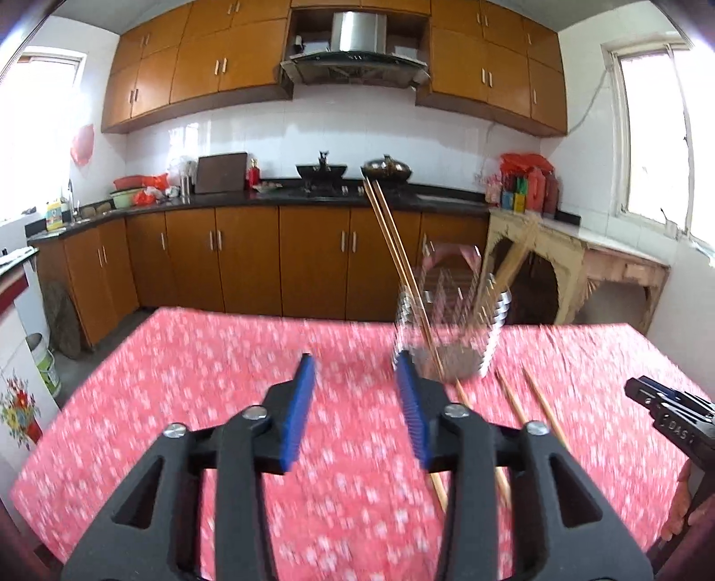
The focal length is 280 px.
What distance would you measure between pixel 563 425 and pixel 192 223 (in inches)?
67.65

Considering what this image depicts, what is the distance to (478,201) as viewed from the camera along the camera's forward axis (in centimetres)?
187.2

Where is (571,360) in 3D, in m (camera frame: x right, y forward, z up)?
(0.395, 0.382, -0.129)

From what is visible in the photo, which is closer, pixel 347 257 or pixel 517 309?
pixel 517 309

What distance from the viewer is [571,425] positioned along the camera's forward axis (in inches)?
9.82

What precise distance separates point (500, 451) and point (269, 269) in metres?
1.518

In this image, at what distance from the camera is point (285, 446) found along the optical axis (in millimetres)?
67

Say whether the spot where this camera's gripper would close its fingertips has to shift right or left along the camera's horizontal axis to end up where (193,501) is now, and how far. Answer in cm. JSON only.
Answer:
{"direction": "left", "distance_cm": 4.4}

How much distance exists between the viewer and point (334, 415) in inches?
11.31

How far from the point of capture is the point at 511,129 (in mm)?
1653

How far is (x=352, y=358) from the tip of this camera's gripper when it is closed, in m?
0.266

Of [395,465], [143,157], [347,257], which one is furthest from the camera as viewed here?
[143,157]

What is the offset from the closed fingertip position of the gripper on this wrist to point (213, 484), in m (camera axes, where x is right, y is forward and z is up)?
(-0.131, 0.050, -0.143)

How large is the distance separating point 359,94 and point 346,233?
3.569 ft

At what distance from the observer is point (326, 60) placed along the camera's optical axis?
1.129 metres

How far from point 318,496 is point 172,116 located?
95.08 inches

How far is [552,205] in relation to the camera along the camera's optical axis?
5.059 ft

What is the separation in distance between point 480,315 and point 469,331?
1.00 inches

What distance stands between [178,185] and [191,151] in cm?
28.6

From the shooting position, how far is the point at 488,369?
37.0 centimetres

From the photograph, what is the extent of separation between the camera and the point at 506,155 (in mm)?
1699

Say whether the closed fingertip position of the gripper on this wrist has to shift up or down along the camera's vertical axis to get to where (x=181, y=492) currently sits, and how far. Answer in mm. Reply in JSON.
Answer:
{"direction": "down", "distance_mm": 16}

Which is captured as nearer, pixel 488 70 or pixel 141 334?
pixel 141 334

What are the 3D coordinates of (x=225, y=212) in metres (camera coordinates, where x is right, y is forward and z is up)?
(-0.708, 1.332, 0.420)

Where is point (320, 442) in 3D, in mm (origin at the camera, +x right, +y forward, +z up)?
(-38, 250, -155)

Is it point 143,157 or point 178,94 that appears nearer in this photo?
point 178,94

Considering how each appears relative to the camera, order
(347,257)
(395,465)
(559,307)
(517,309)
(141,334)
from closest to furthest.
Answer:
(395,465) → (141,334) → (559,307) → (517,309) → (347,257)
